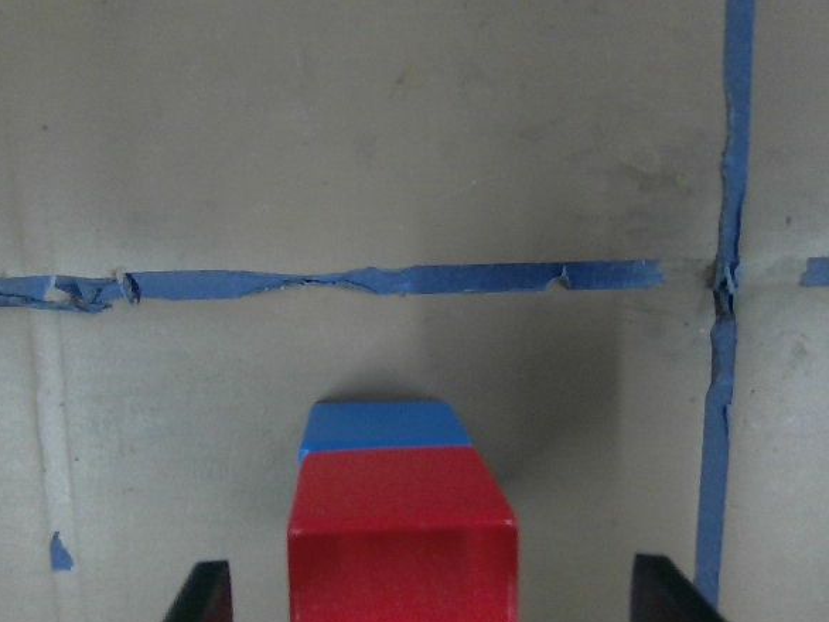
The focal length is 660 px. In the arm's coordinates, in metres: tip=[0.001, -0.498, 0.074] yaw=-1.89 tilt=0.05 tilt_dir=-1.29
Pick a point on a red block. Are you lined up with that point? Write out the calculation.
Red block: at (402, 535)
Spot straight below the gripper: (427, 573)
Gap right in the picture: about -0.007 m
Gap up in the picture: about 0.018 m
Picture right, in the arm's axes = (cos(yaw), sin(yaw)) = (cos(-1.89), sin(-1.89)) = (-0.314, -0.949)
Picture up, in the arm's axes = (-sin(yaw), cos(yaw)) = (0.949, -0.314)
Move = gap right * picture right + gap up * picture up = -0.007 * (-0.314, -0.949) + 0.018 * (0.949, -0.314) = (0.019, 0.001) m
Goal = tip + move = (0.001, -0.498) + (0.019, 0.001) = (0.020, -0.497) m
Distance to move = sqrt(0.019^2 + 0.001^2) = 0.019 m
Lined up (within 0.02 m)? 0.019 < 0.02, so yes
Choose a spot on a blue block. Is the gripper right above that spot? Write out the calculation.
Blue block: at (337, 424)
Spot straight below the gripper: (427, 573)
Gap right in the picture: about -0.022 m
Gap up in the picture: about 0.026 m
Picture right, in the arm's axes = (cos(yaw), sin(yaw)) = (cos(-1.89), sin(-1.89)) = (-0.314, -0.949)
Picture up, in the arm's axes = (-sin(yaw), cos(yaw)) = (0.949, -0.314)
Move = gap right * picture right + gap up * picture up = -0.022 * (-0.314, -0.949) + 0.026 * (0.949, -0.314) = (0.032, 0.013) m
Goal = tip + move = (0.001, -0.498) + (0.032, 0.013) = (0.033, -0.485) m
Distance to move = sqrt(0.032^2 + 0.013^2) = 0.035 m
Lined up (within 0.02 m)? 0.035 >= 0.02, so no
